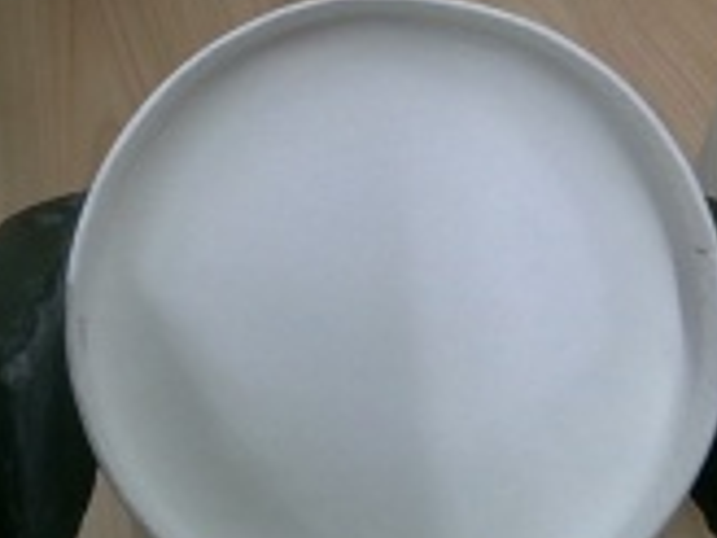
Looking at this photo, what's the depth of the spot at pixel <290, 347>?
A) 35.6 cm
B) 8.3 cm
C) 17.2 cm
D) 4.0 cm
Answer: B) 8.3 cm
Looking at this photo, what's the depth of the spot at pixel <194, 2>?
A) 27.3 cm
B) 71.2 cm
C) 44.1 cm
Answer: A) 27.3 cm
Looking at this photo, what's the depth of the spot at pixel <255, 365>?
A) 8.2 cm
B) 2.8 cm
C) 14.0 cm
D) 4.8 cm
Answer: A) 8.2 cm
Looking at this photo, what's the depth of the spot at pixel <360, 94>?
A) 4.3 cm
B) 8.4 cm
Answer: B) 8.4 cm
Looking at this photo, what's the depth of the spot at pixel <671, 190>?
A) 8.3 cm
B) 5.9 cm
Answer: A) 8.3 cm
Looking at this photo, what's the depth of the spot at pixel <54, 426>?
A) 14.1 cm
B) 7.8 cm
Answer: B) 7.8 cm
